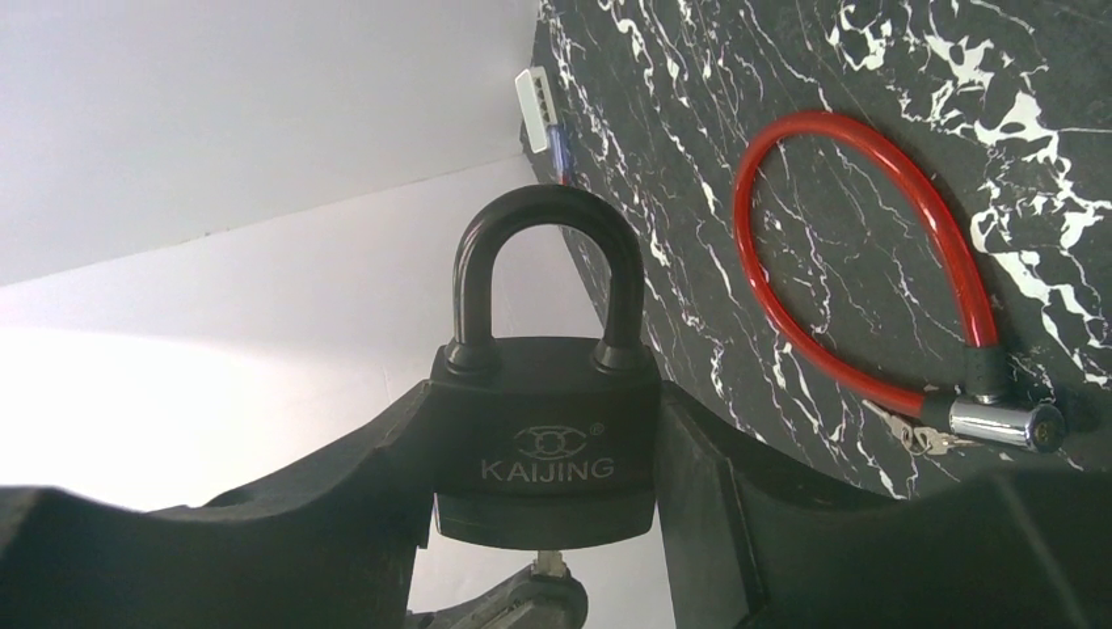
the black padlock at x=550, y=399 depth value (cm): 12.9
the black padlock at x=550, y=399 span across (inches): 2.1
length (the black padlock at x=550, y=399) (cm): 8.6
